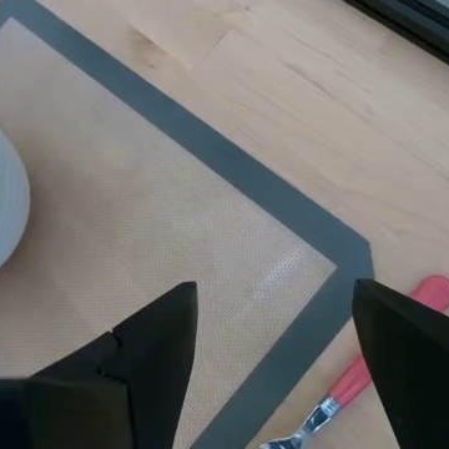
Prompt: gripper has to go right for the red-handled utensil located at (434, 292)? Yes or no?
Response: Yes.

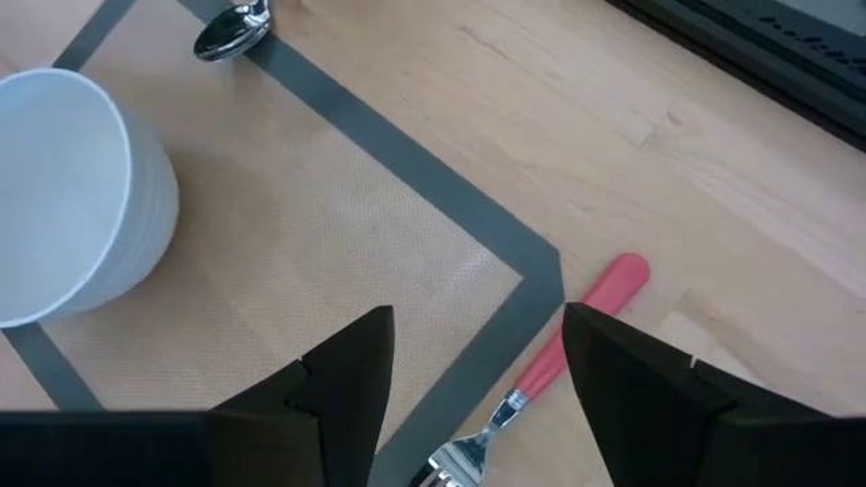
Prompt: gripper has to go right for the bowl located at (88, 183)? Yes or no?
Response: No.

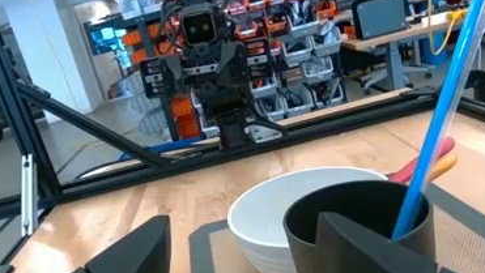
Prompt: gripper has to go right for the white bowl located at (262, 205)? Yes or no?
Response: Yes.

